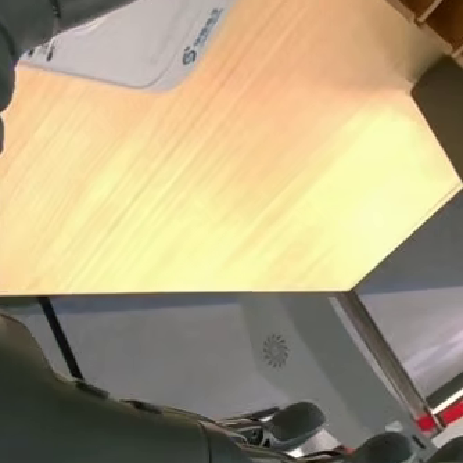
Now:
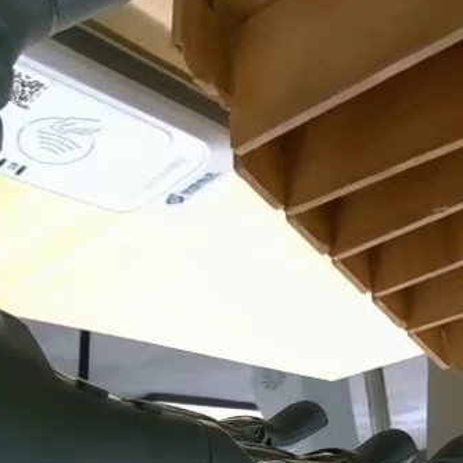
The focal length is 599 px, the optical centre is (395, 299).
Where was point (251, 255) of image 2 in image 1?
[254, 140]
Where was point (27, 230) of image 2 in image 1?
[51, 170]
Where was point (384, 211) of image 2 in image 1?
out of view
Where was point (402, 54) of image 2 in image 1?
out of view
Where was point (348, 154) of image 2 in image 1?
out of view
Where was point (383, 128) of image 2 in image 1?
out of view
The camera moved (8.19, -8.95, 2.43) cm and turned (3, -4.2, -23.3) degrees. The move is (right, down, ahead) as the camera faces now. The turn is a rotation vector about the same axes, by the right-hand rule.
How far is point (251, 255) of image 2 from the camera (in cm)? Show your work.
Same point in image 1: (254, 140)
Lens distortion: small
Corrected for the turn = (254, 140) rotated by (-3, 4.2, 23.3) degrees = (366, 141)
Disparity in x = 366 − 251 = 115 px
Pixels from centre = 366 − 395 = -29 px
Depth = (focal length × move right − pixels from centre × move ahead) ÷ disparity = (599 × 8.19 − (-29) × 2.43) ÷ 115 = (4905.81 − (-70.47)) ÷ 115 = 4976.28 ÷ 115 = 43.3 cm
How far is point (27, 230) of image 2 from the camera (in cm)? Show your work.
Same point in image 1: (51, 170)
Lens distortion: small
Corrected for the turn = (51, 170) rotated by (-3, 4.2, 23.3) degrees = (178, 95)
Disparity in x = 178 − 27 = 151 px
Pixels from centre = 178 − 395 = -217 px
Depth = (focal length × move right − pixels from centre × move ahead) ÷ disparity = (599 × 8.19 − (-217) × 2.43) ÷ 151 = (4905.81 − (-527.31)) ÷ 151 = 5433.12 ÷ 151 = 36.0 cm
